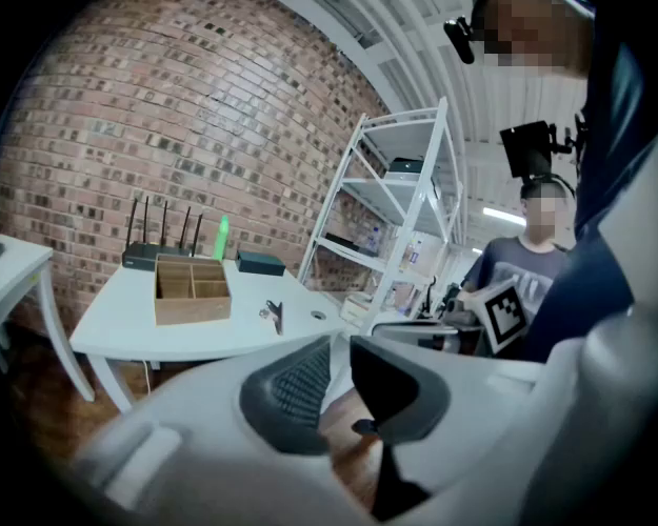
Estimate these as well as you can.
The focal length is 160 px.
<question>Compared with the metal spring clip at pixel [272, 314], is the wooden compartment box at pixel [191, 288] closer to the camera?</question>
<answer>yes</answer>
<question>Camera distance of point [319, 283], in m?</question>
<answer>Maybe 1.26 m.</answer>
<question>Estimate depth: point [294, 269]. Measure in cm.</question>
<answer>It's 107 cm away.</answer>
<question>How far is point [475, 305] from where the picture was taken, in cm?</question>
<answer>Somewhere near 16 cm.</answer>
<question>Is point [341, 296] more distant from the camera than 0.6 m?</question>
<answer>yes</answer>
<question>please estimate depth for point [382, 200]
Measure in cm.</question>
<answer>The camera is 101 cm from point [382, 200].</answer>
